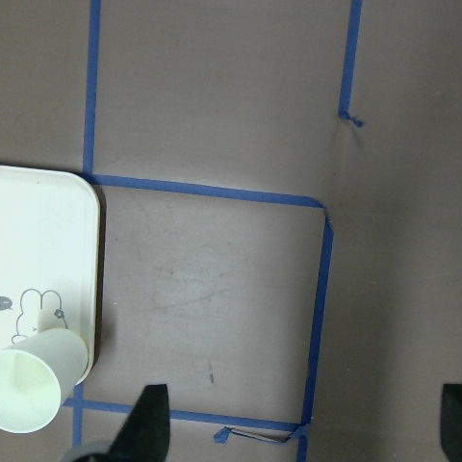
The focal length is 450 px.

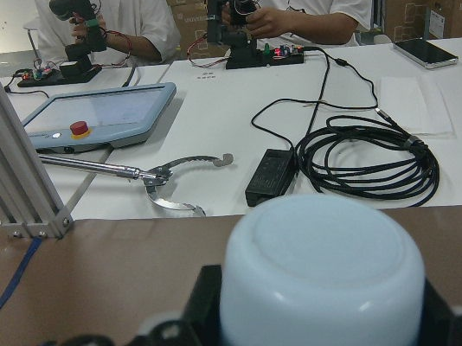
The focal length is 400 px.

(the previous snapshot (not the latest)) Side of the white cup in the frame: left.
